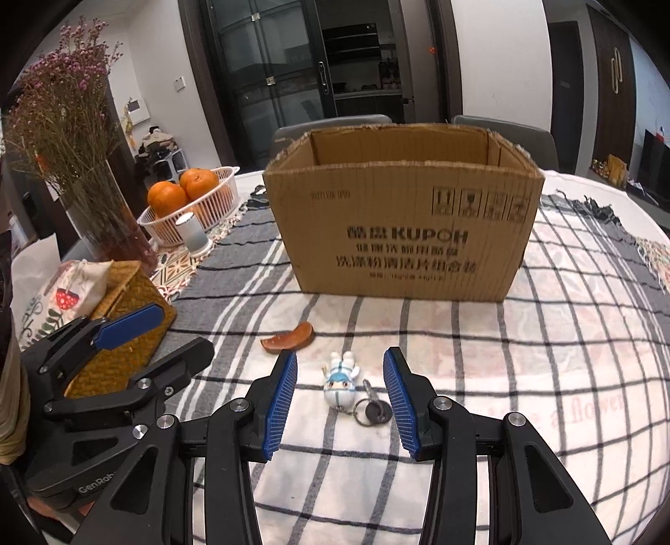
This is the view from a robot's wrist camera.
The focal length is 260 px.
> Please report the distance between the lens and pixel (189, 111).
48.4 in
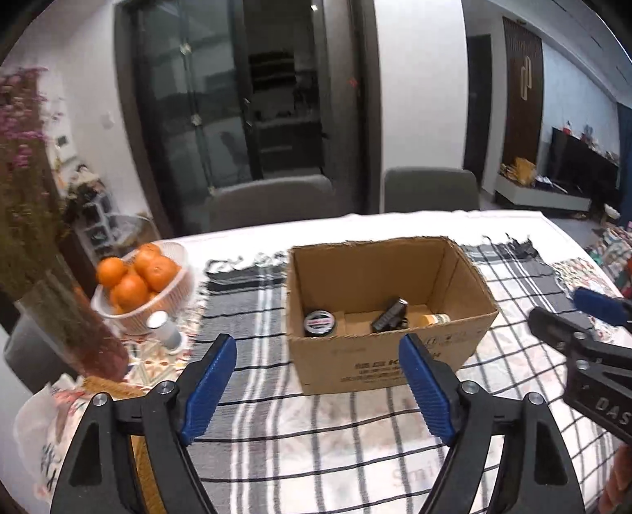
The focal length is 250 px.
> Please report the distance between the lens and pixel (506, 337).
13.2 in
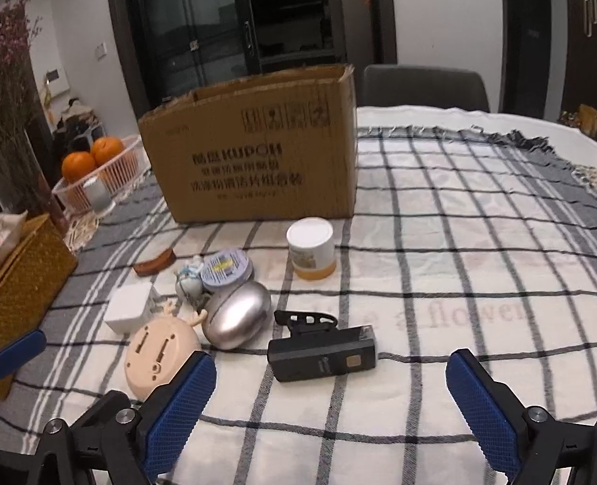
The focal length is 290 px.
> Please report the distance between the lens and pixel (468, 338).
7.2 in
